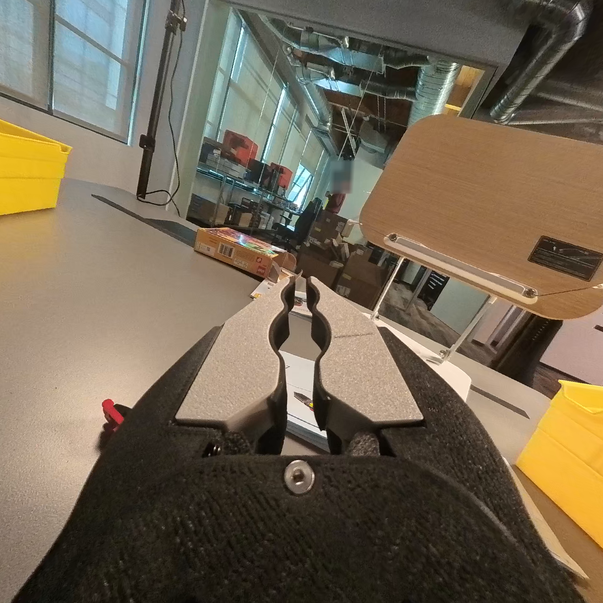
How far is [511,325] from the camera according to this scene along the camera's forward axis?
12.905ft

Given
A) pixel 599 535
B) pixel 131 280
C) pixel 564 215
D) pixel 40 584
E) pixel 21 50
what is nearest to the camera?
pixel 40 584

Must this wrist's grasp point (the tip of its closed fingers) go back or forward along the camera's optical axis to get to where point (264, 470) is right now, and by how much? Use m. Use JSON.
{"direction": "back", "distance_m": 0.102}

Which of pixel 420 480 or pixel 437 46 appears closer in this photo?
pixel 420 480

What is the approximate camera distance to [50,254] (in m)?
0.294

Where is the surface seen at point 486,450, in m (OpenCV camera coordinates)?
(0.042, 0.034, 0.058)

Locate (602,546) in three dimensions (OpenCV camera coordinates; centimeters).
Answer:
(24.5, 20.0, 20.6)

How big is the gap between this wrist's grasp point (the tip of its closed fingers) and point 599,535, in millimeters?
325

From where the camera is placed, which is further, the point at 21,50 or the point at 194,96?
the point at 194,96

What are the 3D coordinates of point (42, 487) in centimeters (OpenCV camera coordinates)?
(-11.9, 8.5, 11.6)

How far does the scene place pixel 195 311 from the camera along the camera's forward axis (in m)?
0.302

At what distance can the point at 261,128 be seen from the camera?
15.954 feet

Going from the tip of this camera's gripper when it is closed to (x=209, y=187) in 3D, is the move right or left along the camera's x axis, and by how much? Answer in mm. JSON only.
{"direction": "left", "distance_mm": 1523}

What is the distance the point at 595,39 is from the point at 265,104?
4.295 metres

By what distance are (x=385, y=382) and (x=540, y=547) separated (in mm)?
39

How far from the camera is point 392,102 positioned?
4.640m

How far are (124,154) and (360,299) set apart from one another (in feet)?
10.160

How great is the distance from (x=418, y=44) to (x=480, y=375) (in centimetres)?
297.3

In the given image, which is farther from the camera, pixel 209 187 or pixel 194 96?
pixel 209 187

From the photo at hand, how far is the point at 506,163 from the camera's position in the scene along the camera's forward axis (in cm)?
37.1

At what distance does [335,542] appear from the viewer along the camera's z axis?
0.138 ft

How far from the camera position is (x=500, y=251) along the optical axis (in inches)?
14.18

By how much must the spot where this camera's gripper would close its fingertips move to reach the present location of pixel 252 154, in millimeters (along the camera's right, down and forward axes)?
(-771, -2301, 3818)

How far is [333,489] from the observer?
0.048 m

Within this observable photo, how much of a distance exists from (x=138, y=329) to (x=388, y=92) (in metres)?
4.888

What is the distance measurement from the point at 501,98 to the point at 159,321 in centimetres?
377.1

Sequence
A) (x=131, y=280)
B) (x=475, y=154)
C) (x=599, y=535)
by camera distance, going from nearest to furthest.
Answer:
1. (x=599, y=535)
2. (x=131, y=280)
3. (x=475, y=154)
